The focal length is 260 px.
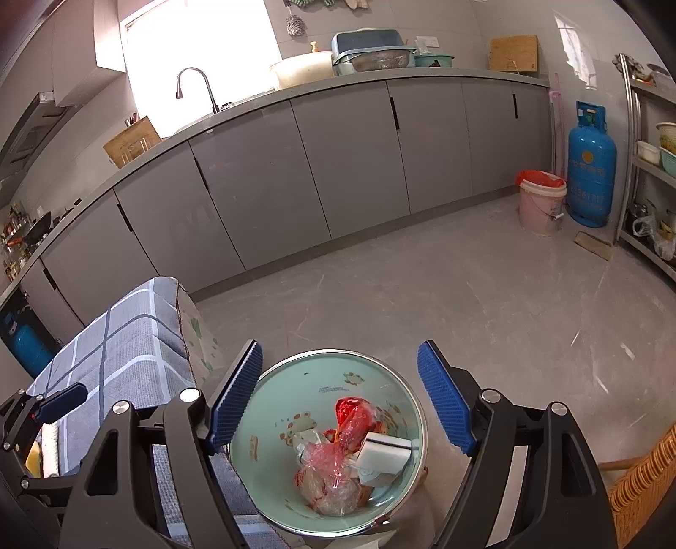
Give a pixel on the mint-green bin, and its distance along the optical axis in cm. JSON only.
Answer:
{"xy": [279, 393], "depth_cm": 31.6}

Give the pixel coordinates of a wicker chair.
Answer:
[647, 477]

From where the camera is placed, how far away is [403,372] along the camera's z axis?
2.256 feet

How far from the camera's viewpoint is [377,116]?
922mm

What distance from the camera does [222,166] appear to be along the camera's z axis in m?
0.89

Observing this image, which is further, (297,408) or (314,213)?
(314,213)

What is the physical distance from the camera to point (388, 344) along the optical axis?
0.78m

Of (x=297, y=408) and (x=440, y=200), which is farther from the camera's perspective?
(x=440, y=200)

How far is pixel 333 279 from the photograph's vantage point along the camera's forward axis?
109.7 centimetres

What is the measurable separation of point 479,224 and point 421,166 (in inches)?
16.11

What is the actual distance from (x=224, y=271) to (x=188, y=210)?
334 millimetres

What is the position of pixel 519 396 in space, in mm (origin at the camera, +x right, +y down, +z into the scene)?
(471, 308, 505)

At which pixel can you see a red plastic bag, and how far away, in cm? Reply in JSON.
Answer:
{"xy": [353, 416], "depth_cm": 33.1}

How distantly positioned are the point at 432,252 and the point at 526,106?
114.4 cm

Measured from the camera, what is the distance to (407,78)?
0.84m

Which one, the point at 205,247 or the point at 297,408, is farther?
the point at 205,247

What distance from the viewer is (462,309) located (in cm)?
80.1

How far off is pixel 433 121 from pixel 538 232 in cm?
71.9

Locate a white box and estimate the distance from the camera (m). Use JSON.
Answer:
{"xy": [387, 454], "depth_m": 0.244}

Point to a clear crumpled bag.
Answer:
(330, 482)

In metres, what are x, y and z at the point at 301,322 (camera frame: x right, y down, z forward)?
(-0.135, 0.164, 0.948)

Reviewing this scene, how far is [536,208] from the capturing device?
0.90m
